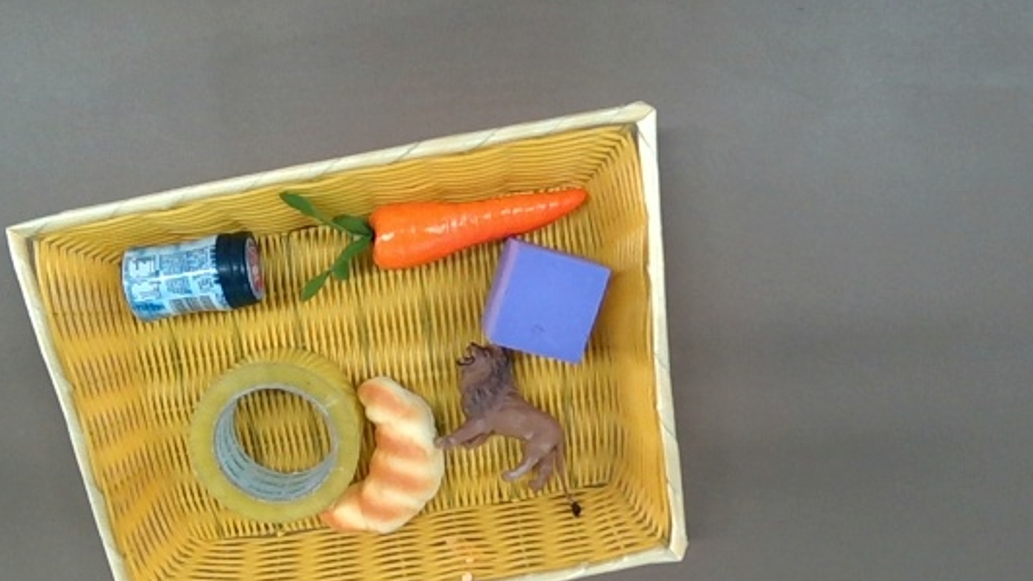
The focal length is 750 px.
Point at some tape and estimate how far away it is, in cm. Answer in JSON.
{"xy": [280, 436], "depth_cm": 54.5}
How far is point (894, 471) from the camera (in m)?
0.55
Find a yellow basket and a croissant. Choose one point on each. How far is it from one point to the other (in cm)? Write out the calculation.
Yellow basket: at (74, 383), depth ~ 48.2 cm
Croissant: at (387, 457), depth ~ 51.2 cm
Offset across the image ~ 20.6 cm
Depth offset = 51.2 - 48.2 = 3.0 cm
Total distance = sqrt(offset across the image**2 + depth offset**2) = sqrt(20.6**2 + 3.0**2) = 20.8 cm
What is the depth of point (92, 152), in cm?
49.7
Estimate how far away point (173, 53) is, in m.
0.48
